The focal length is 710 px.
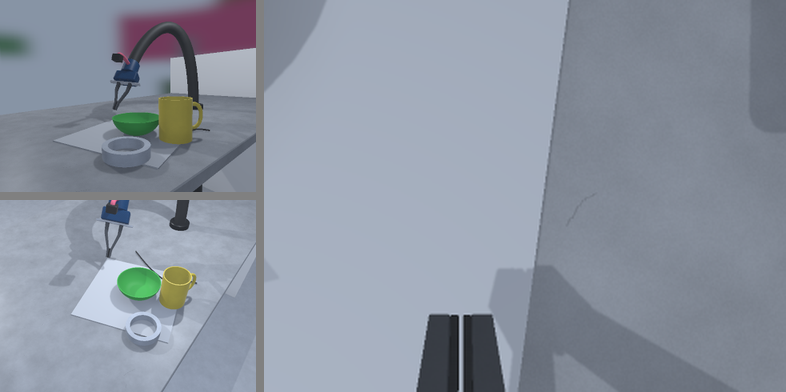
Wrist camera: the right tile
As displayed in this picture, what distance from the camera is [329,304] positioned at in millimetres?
207

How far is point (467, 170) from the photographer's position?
8.72 inches

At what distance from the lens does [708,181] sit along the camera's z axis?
24.0 cm

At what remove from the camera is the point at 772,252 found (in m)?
0.24

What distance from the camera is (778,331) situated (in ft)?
0.77

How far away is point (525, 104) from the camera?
0.751 ft
